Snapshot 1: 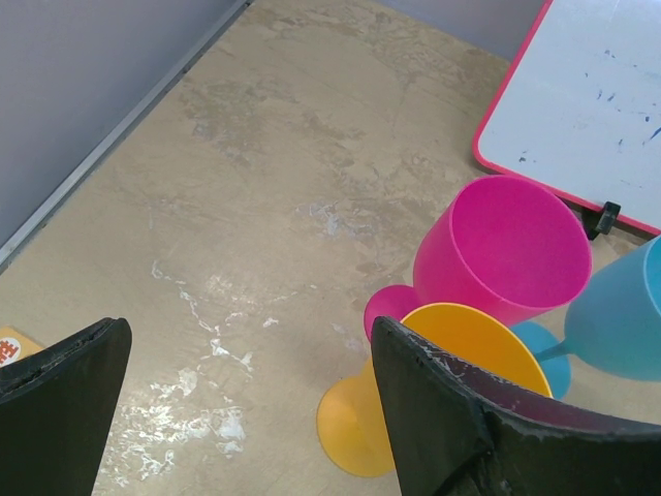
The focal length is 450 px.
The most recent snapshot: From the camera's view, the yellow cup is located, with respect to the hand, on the right.
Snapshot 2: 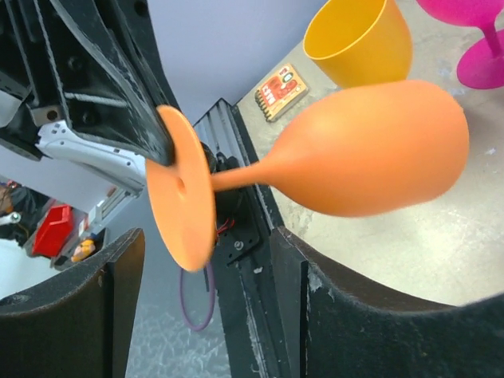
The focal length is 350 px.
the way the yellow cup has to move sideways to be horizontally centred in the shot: left.
